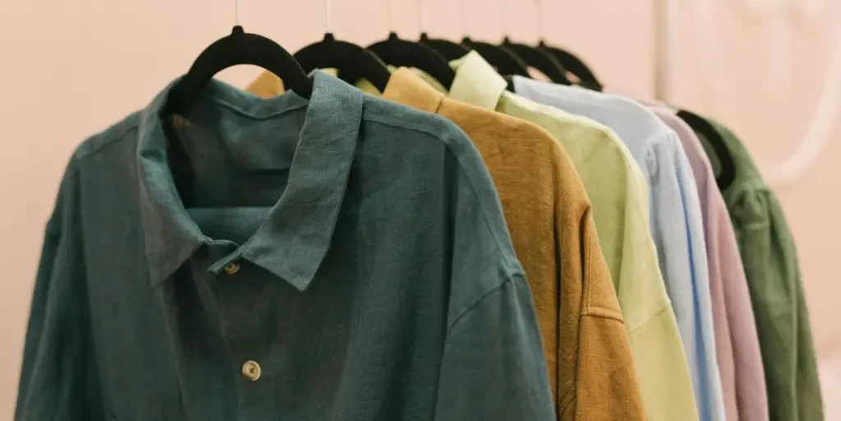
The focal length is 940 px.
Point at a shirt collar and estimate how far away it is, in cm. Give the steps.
Pixel: (301, 196)
Edge pixels: (144, 232), (356, 142)
Size in pixels = sqrt((356 - 144)^2 + (232 - 142)^2) = 230 px
Physical size: about 19.0 cm
Distance from the camera = focal length * physical size / size in pixels = 940 * 19.0 / 230 = 77.7 cm
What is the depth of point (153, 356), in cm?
87.1
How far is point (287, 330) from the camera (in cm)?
80.5
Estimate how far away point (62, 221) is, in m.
0.892
